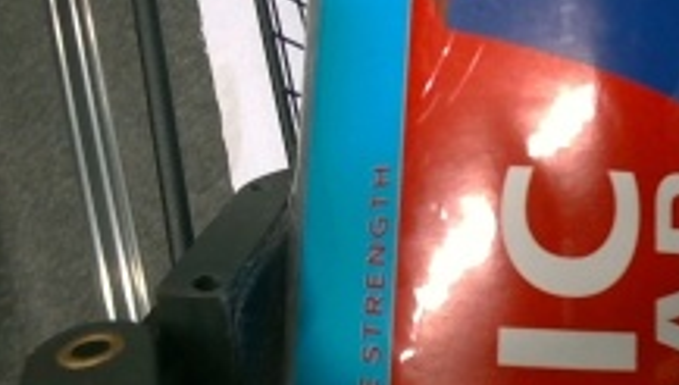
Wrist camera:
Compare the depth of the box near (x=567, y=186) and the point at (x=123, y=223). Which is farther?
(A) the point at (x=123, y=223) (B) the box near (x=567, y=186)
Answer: A
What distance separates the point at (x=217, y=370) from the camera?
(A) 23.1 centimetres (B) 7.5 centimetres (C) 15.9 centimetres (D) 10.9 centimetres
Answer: B
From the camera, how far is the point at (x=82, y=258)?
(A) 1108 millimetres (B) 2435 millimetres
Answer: A
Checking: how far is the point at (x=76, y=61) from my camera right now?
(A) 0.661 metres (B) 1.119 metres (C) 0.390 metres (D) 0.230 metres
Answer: B
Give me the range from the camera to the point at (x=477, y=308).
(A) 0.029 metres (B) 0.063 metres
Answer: B
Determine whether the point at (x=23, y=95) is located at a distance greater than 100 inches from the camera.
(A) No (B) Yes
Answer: A
